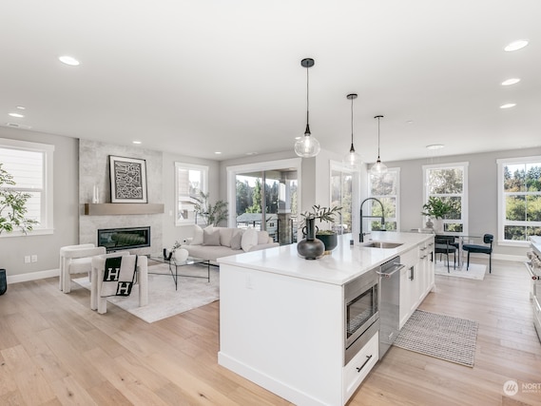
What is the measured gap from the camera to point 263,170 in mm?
7460

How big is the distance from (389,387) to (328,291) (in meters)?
0.99

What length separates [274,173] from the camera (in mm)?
7355

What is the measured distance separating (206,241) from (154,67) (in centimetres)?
396

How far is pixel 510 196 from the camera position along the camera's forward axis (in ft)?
22.1

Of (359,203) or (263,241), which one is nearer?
(263,241)

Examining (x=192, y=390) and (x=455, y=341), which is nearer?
(x=192, y=390)

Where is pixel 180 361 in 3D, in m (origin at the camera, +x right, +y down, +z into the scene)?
(-0.76, 1.34, 2.46)

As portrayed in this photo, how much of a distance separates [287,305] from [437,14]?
7.32ft

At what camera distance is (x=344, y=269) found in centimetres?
198

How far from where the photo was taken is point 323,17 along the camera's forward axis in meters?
2.02

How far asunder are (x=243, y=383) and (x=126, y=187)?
17.4ft

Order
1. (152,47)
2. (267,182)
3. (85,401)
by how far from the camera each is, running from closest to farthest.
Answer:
(85,401) < (152,47) < (267,182)

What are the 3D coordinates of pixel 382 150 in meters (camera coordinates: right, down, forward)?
(2.61, -1.22, 6.72)

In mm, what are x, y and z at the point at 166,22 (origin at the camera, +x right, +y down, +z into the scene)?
(-742, -1296, 2091)

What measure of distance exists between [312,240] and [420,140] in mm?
4504

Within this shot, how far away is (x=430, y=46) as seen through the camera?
235 cm

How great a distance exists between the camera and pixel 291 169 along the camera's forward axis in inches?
276

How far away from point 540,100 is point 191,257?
19.0 feet

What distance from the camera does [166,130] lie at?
507 centimetres

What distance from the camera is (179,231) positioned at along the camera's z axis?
7.40 meters

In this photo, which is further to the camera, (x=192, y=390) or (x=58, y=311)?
(x=58, y=311)

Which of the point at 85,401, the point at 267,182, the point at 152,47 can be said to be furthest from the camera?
the point at 267,182
